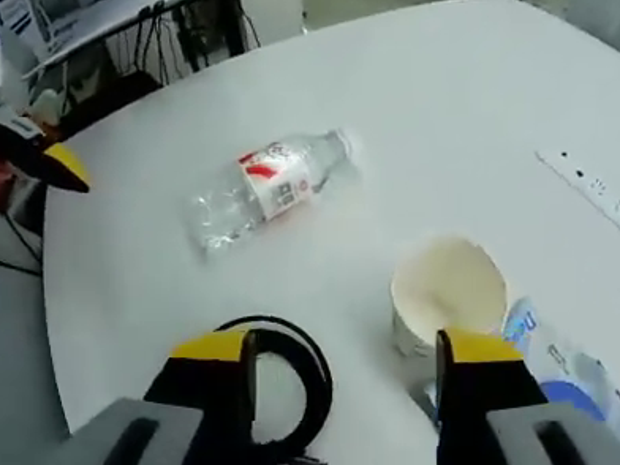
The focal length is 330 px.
1. Tell me the distance from the viewpoint to pixel [190, 46]. Use mm. Tell me briefly.
1679 mm, roughly.
2. Taking pixel [296, 132] as the closer one, how much farther is pixel [193, 94] (mm)? Tell me briefly.
Around 79 mm, I think.
3. What distance is pixel [565, 366] from the camera at (mm)? Tell me briefly.
Approximately 185 mm.
